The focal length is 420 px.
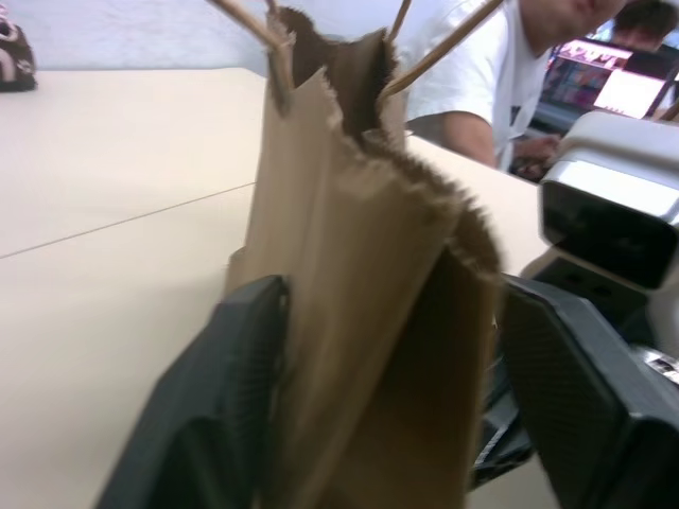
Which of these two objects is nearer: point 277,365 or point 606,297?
point 277,365

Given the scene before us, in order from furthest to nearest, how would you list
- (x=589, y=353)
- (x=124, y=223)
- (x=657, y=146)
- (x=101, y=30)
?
(x=101, y=30) > (x=124, y=223) > (x=657, y=146) > (x=589, y=353)

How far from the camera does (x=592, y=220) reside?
142 mm

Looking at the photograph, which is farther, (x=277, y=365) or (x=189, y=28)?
(x=189, y=28)

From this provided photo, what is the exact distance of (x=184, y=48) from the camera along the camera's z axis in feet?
2.35

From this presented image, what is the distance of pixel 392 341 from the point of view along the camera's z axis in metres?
0.07

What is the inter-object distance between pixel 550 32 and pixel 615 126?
91.1 centimetres

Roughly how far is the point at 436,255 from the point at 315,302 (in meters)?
0.03

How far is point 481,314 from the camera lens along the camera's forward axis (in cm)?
6.3

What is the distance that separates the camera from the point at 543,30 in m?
0.86

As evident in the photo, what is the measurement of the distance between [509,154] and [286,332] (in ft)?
3.00

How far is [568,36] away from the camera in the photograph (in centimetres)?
86.8

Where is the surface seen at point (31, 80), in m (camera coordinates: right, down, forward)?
(-0.349, -0.204, 0.477)

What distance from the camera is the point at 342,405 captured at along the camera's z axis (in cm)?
7.0

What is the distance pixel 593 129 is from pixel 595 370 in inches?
4.28

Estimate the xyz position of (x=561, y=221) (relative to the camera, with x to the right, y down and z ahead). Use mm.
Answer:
(84, -13, 154)

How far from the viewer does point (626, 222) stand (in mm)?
132

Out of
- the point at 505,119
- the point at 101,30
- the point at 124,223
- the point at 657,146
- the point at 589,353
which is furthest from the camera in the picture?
the point at 505,119

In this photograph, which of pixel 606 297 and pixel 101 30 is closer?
pixel 606 297

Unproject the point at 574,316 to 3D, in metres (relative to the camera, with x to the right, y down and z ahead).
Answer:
(0.041, 0.010, 0.072)

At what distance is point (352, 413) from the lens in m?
0.07
